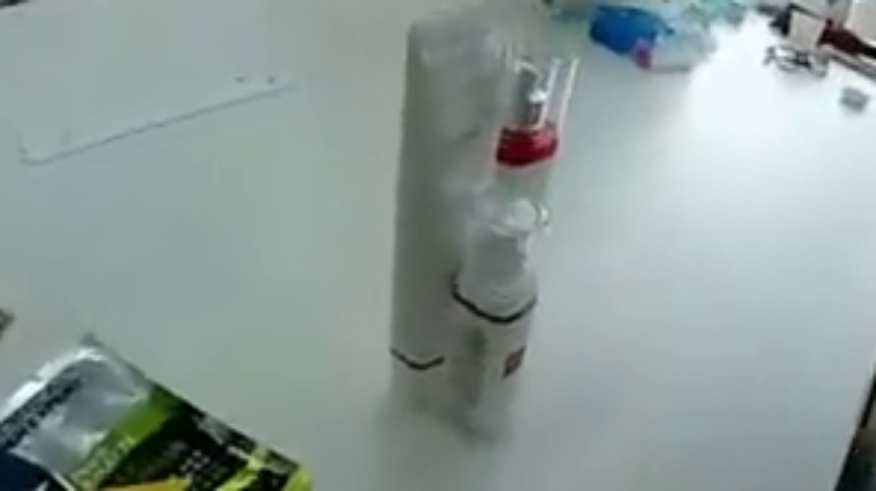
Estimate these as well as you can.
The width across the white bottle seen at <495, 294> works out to 3.1 cm.
